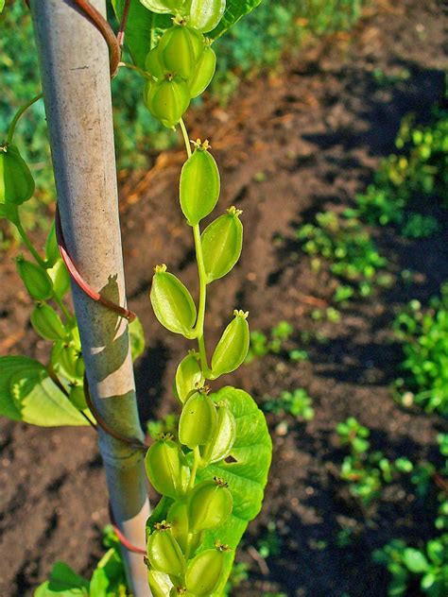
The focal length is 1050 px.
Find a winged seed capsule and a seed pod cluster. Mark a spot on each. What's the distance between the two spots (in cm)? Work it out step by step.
Winged seed capsule: at (198, 184), depth ~ 27.7 cm
Seed pod cluster: at (183, 316), depth ~ 29.0 cm
Gap across the image ~ 3.5 cm
Depth gap = 29.0 - 27.7 = 1.3 cm
Distance = sqrt(gap across the image**2 + depth gap**2) = sqrt(3.5**2 + 1.3**2) = 3.7 cm
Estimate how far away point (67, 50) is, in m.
0.250
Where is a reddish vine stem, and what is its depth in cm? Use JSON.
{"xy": [79, 277], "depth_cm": 28.7}
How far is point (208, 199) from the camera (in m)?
0.279
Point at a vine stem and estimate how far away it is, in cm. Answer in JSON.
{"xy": [201, 277], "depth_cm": 28.6}
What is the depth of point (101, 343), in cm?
30.3
